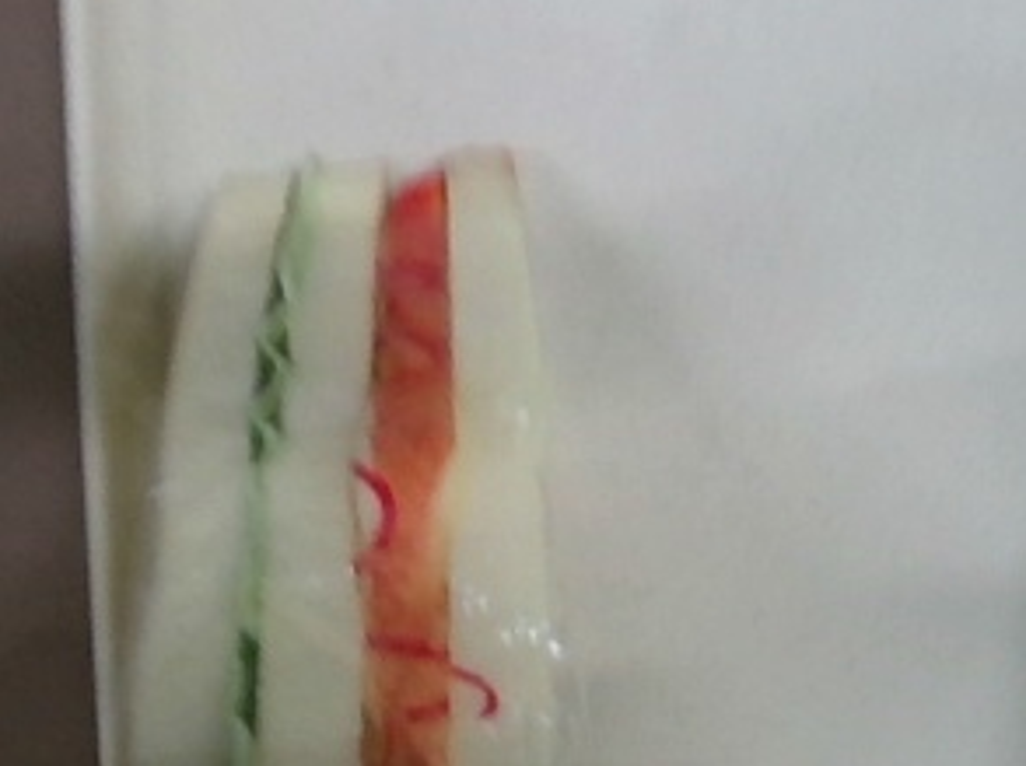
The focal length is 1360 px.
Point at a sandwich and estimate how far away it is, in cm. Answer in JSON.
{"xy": [358, 655], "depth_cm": 14.4}
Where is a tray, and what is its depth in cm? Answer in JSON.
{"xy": [901, 61], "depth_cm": 21.5}
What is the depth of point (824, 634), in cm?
22.8
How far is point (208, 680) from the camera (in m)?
0.146
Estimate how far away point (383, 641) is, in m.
0.145
